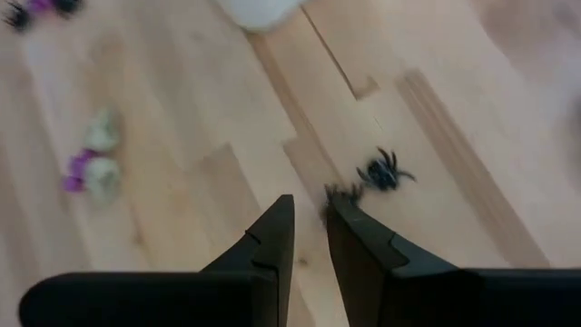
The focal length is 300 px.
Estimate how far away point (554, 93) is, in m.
0.166
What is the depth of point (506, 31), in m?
0.175
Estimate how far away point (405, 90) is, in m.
0.183
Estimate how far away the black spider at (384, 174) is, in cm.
18.2
